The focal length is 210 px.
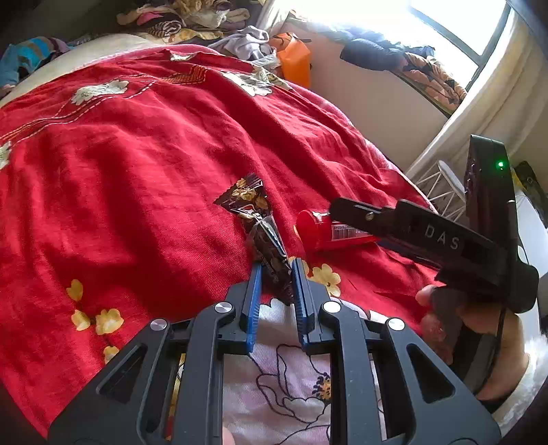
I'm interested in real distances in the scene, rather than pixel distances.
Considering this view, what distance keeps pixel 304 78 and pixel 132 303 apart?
1.524 m

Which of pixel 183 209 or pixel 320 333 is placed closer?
pixel 320 333

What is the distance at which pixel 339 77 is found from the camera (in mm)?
1215

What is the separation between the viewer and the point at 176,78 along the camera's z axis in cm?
27.1

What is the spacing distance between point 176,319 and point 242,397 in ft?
0.187

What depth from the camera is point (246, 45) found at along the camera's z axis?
0.930 meters

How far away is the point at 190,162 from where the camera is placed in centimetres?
15.7

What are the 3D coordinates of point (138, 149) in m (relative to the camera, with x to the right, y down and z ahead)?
(-0.112, -0.057, 0.142)

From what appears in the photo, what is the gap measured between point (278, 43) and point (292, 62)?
22.3cm

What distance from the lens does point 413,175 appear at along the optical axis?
105.6cm

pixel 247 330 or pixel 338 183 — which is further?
pixel 338 183

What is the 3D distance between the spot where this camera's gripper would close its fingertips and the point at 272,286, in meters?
0.013

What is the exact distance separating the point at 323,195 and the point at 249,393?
17.6 centimetres

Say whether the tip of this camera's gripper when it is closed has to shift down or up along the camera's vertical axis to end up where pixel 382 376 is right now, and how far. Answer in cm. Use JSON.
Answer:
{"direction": "down", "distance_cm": 2.0}

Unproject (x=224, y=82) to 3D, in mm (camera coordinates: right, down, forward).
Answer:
(-69, -189, 245)

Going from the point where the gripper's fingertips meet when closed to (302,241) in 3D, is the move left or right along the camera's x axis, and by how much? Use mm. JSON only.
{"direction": "right", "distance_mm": 21}

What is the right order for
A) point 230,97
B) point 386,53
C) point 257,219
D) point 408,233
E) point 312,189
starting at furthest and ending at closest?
point 386,53 → point 230,97 → point 312,189 → point 257,219 → point 408,233

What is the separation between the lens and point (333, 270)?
0.153 m

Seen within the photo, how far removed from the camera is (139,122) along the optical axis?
168mm

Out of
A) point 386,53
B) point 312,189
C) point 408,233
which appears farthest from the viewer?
point 386,53

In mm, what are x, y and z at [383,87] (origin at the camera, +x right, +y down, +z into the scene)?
(734, -876, 1070)

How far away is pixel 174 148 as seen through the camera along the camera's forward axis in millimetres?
161

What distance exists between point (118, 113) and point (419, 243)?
292 millimetres

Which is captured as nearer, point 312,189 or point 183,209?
point 183,209

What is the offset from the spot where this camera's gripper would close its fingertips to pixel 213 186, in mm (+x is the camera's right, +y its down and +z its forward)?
(-44, -58, 21)

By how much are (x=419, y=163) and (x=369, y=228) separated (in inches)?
48.14

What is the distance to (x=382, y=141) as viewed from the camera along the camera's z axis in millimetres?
1312
